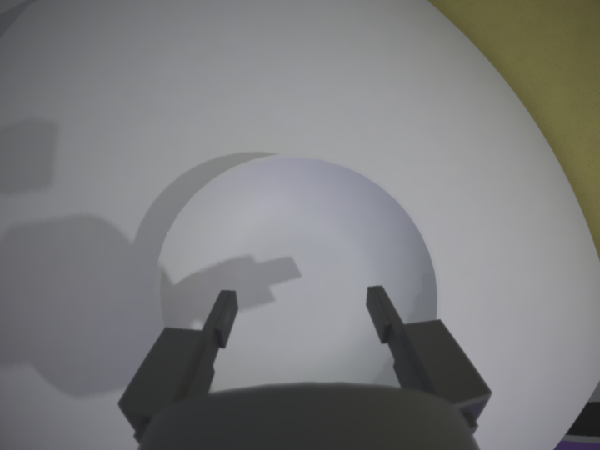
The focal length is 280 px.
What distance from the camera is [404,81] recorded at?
287 mm

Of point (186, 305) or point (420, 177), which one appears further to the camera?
point (420, 177)

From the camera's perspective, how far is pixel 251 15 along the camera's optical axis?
0.950ft

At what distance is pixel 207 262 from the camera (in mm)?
156

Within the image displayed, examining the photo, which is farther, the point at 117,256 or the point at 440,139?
the point at 440,139

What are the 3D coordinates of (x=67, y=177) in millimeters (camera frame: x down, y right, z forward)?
(-37, -184, 166)

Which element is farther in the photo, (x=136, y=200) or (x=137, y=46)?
(x=137, y=46)

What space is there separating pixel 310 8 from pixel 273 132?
0.265m

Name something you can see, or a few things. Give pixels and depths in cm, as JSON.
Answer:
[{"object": "bowl", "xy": [296, 271], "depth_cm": 17.3}]

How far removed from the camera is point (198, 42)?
9.82 inches

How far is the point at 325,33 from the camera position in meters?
0.297

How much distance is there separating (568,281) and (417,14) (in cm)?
53.1

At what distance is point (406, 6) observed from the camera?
0.421m

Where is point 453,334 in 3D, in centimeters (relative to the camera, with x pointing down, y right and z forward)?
(8.3, 11.7, 18.0)

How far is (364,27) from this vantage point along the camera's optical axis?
327mm

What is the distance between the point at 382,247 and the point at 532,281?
0.193 meters

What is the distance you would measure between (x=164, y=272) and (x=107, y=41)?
31.7 centimetres

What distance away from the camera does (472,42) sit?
0.443 meters
